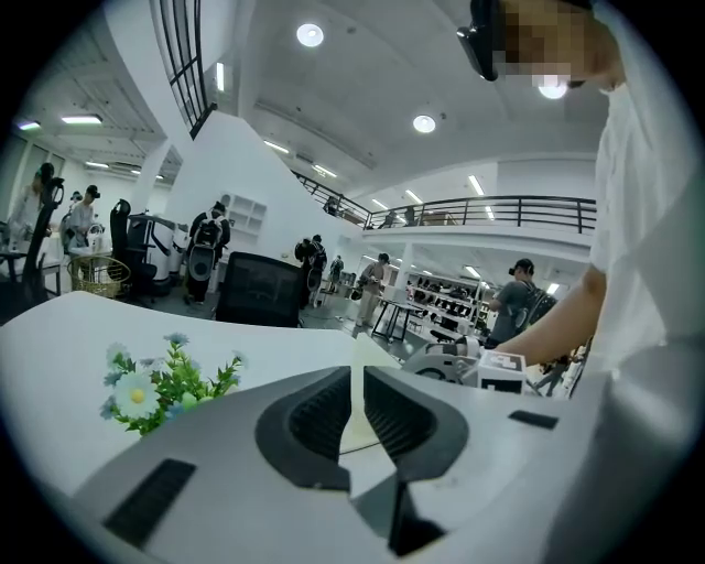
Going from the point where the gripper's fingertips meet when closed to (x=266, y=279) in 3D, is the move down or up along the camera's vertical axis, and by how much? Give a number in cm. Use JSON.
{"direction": "up", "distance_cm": 7.4}

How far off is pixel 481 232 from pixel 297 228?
13.154 ft

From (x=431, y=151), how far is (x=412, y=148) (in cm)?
65.0

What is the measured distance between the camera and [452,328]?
11.915ft

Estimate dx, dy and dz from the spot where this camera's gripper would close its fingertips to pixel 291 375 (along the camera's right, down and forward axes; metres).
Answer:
(-0.175, 0.193, 0.282)

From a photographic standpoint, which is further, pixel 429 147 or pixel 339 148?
pixel 339 148

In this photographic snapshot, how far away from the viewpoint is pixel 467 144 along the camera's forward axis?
10.782 ft

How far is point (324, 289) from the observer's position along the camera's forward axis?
14.005 feet

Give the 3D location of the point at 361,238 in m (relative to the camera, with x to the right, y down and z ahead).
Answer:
(0.288, -1.689, 6.208)

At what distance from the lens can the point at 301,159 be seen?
20.835 ft

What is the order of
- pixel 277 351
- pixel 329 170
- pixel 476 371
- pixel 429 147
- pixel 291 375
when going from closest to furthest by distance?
1. pixel 476 371
2. pixel 291 375
3. pixel 277 351
4. pixel 429 147
5. pixel 329 170

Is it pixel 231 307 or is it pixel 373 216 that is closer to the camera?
pixel 231 307

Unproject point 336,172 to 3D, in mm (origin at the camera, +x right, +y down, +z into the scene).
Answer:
(-873, -5415, 7235)

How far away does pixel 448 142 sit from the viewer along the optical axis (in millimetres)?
3577

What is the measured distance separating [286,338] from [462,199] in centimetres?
491.9

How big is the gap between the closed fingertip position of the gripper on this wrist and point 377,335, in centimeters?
337.2

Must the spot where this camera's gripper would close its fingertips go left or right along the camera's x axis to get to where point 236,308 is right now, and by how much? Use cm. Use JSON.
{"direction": "left", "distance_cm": 67.9}

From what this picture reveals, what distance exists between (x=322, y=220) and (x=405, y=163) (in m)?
4.12

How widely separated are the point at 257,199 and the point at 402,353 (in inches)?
161.25

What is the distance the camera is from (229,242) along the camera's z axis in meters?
2.82

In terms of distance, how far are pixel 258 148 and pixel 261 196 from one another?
113.2 cm

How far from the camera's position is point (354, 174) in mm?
7057

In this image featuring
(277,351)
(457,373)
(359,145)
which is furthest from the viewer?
(359,145)

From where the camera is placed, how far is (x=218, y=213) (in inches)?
76.73

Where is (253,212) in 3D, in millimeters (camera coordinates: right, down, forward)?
(-2052, -1444, 2939)

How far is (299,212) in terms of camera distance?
3.53 meters
